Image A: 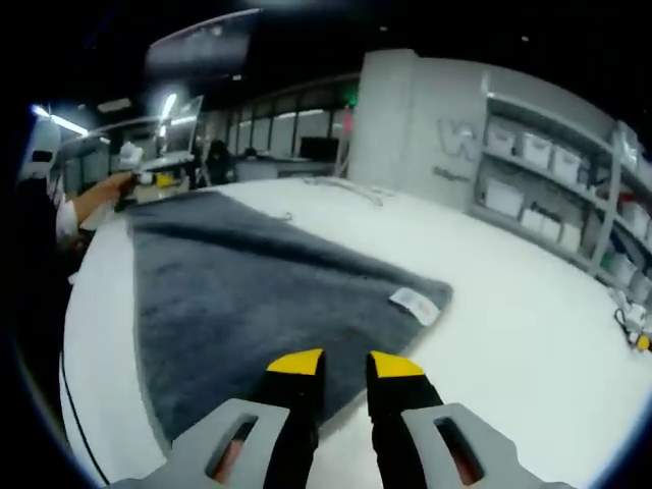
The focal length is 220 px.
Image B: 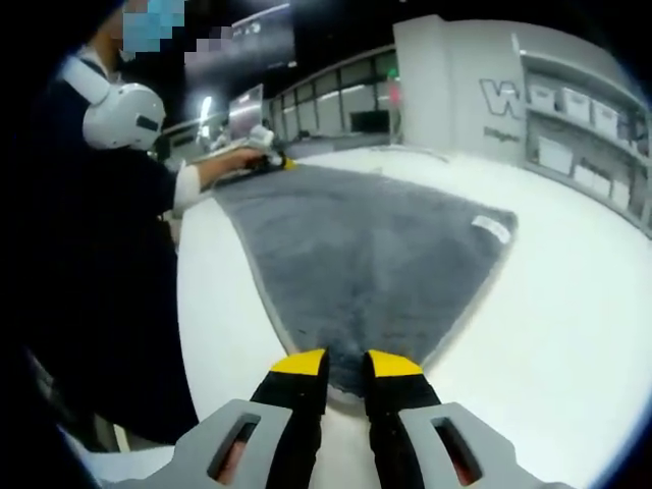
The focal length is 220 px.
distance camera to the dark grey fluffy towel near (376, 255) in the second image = 202 mm
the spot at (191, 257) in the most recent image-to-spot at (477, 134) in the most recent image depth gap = 1719 mm
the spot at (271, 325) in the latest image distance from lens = 149 mm
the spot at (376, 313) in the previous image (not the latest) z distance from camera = 203 mm
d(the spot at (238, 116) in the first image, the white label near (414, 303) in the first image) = 7233 mm
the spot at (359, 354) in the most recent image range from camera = 119 mm
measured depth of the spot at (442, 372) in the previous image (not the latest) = 149 mm
